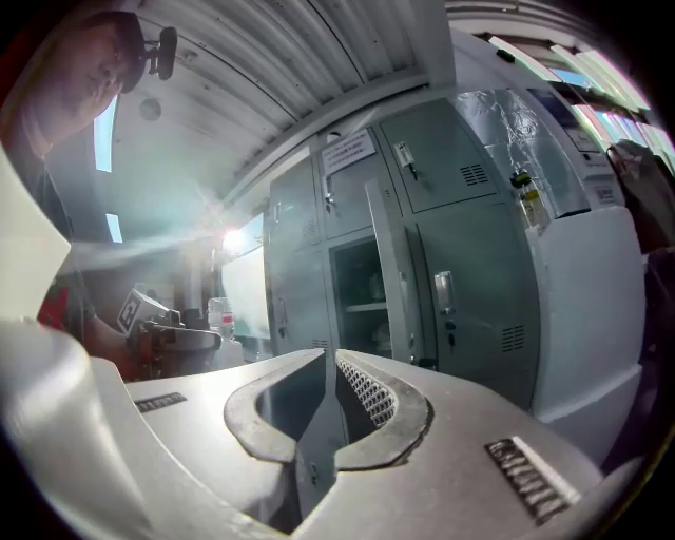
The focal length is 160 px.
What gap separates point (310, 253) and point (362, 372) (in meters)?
0.538

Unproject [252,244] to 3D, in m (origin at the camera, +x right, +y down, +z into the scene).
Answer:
(-1.193, -0.376, 2.138)

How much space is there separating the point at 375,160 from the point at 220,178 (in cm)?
227.9

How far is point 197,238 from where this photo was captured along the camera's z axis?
2.584 m

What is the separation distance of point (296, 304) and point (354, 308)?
0.230 m

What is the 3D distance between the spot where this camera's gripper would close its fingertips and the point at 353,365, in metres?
0.026

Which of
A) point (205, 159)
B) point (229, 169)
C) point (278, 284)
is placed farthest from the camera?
point (229, 169)

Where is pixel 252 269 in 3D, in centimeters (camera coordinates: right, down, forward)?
(-114.7, -1.0, 207.0)

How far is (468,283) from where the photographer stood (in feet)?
1.090

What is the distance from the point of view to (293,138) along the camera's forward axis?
50.18 inches

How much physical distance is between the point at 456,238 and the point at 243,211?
2558 mm

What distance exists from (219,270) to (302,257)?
2.916 meters

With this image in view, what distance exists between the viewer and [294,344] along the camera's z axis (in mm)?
603

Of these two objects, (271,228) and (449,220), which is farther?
(271,228)

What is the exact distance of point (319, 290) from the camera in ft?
1.843

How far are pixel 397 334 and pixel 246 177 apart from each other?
2.195 meters

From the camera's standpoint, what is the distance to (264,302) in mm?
1883

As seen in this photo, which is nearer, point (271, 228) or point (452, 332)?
point (452, 332)

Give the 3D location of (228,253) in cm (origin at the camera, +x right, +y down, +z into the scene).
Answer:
(-190.4, -29.5, 252.8)

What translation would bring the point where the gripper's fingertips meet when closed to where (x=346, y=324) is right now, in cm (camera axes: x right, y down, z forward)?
(4.6, 13.7, 43.7)

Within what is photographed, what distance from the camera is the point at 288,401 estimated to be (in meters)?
0.067

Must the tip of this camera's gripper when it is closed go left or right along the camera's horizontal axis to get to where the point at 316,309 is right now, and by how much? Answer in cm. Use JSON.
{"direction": "left", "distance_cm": 5.9}

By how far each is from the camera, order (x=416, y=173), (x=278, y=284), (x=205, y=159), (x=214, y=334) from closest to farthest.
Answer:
1. (x=214, y=334)
2. (x=416, y=173)
3. (x=278, y=284)
4. (x=205, y=159)

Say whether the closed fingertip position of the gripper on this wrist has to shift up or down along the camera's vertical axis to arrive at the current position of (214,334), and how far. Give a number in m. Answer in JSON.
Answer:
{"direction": "down", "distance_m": 0.035}

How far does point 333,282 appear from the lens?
53.6 centimetres

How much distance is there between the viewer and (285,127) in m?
1.281

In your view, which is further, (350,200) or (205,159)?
(205,159)
